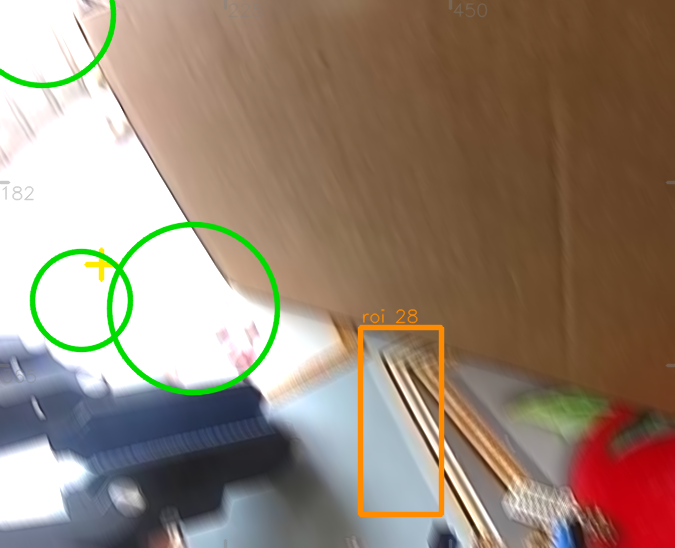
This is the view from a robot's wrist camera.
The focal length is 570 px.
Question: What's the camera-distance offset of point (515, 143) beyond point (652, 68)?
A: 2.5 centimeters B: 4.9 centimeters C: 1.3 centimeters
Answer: A

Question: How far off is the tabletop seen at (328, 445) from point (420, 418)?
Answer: 2.8 centimeters.

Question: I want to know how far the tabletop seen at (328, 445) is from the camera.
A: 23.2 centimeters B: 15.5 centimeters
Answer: B

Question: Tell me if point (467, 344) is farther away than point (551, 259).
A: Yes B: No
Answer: A

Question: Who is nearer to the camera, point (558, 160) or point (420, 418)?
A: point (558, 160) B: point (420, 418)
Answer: A

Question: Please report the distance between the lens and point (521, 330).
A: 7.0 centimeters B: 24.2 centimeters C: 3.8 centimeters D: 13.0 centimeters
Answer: D

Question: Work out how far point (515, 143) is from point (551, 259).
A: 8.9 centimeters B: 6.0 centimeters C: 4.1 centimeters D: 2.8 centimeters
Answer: D

